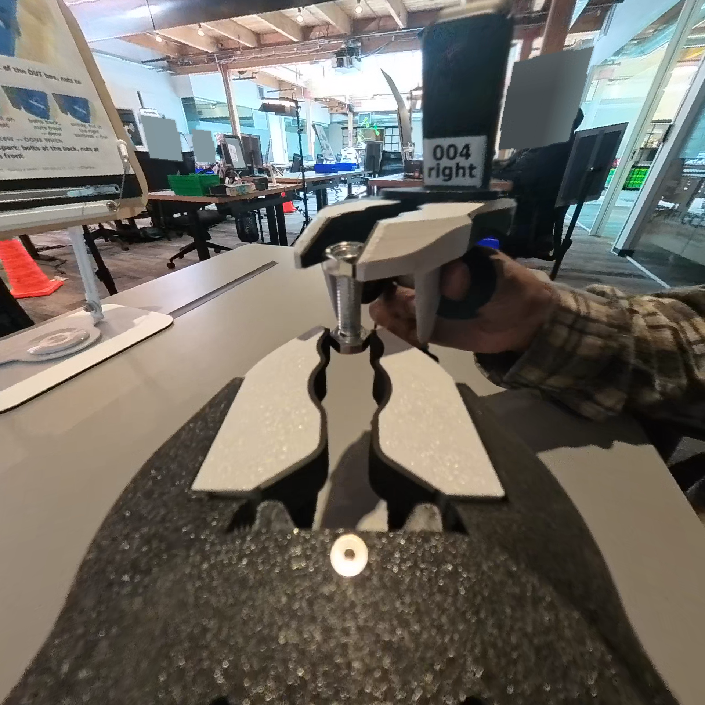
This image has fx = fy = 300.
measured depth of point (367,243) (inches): 4
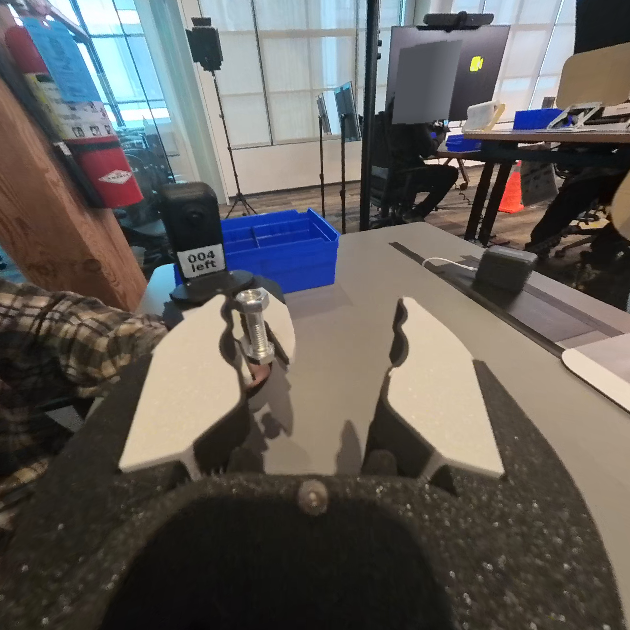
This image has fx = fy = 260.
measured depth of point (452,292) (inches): 19
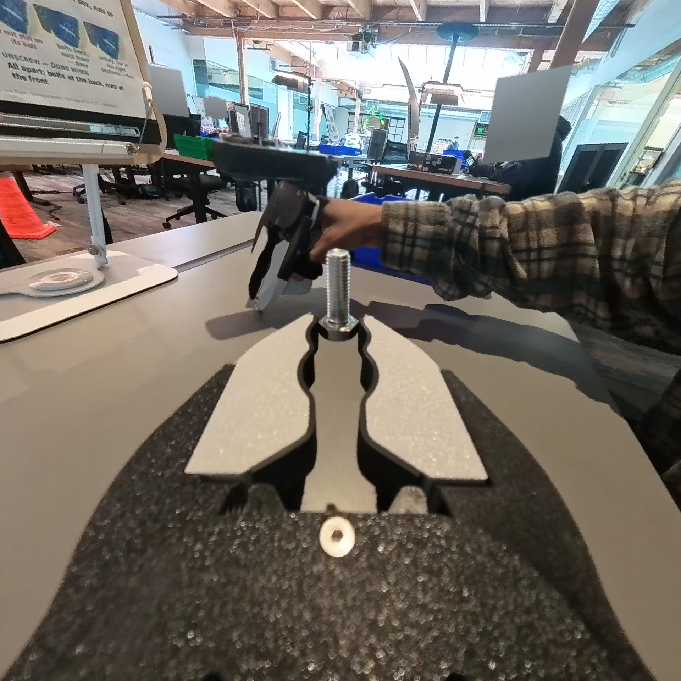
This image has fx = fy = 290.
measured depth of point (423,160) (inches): 67
